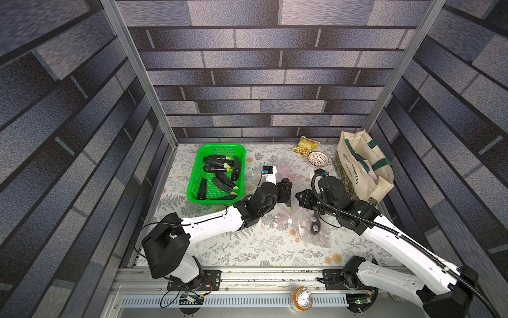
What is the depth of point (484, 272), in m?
0.573
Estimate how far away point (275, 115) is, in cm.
112.5
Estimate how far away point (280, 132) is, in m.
1.218
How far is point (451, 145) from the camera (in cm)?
66.3
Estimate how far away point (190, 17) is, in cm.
75.2
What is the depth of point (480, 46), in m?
0.574
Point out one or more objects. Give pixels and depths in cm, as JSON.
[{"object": "eggplant middle with stem", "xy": [315, 225], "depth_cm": 84.2}, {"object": "clear pink-dotted zip-top bag", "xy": [310, 225], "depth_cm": 84.9}, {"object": "long eggplant lower stem", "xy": [208, 168], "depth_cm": 105.8}, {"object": "black corrugated cable conduit", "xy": [469, 289], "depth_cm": 38.0}, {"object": "aluminium base rail", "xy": [267, 294], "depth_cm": 73.7}, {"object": "beige tote bag green handles", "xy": [371, 174], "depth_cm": 90.2}]
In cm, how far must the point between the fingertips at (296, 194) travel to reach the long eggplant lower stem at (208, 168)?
52.9
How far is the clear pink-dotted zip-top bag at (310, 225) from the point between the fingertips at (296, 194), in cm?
19.7
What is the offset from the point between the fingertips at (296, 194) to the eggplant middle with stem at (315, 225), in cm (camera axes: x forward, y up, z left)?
8.7, -14.9, -10.3
